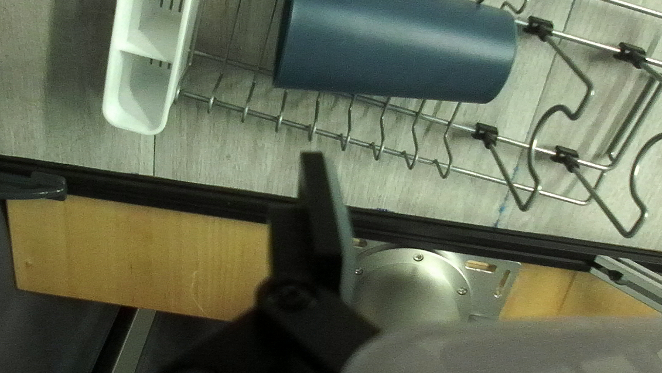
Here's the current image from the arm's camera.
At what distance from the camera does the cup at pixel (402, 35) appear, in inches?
16.0
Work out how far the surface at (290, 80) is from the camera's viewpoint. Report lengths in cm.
41.1
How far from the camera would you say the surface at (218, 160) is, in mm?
546
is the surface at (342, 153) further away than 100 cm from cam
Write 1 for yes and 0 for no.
0
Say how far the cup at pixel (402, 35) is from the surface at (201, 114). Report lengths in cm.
19.6
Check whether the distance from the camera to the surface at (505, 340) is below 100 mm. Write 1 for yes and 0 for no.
1
